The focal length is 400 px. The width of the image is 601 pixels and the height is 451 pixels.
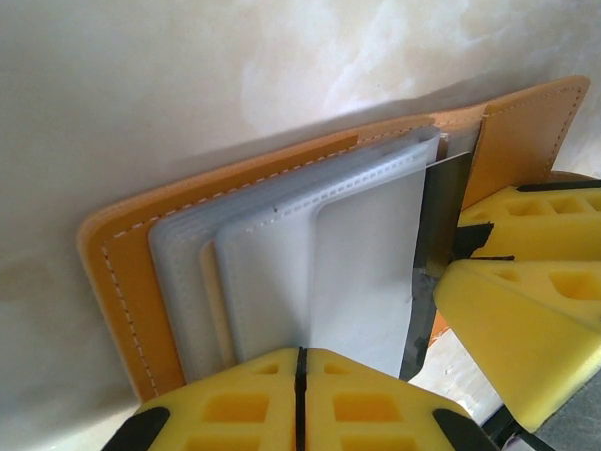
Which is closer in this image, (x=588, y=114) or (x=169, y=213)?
(x=169, y=213)

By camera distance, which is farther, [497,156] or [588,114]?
[588,114]

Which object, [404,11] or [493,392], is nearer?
[404,11]

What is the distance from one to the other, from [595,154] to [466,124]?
149 millimetres

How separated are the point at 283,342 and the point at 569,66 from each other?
0.140m

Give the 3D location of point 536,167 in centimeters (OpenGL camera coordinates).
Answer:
(8.5, 2.1, -14.1)

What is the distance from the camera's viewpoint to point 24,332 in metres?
0.063

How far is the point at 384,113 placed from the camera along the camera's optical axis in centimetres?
9.2

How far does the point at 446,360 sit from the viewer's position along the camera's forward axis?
0.207 meters

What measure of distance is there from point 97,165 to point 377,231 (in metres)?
0.059

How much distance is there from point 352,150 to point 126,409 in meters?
0.075

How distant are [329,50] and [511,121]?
71 mm

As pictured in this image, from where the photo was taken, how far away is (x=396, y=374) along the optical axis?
0.430 feet

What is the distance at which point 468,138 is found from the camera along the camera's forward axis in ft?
0.352

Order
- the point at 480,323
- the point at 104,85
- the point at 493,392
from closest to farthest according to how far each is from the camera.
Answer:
the point at 104,85
the point at 480,323
the point at 493,392

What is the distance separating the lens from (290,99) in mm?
74

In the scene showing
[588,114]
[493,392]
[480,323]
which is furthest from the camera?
[493,392]

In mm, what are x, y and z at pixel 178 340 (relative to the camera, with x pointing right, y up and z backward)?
(-23, -21, -72)

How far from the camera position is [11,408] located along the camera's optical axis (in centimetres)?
6.8

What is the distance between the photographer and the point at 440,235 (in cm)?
10.8

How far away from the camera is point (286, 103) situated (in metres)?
0.074

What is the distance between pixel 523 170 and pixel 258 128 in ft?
0.348

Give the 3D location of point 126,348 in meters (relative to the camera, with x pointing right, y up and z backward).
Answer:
(-0.031, -0.022, -0.069)
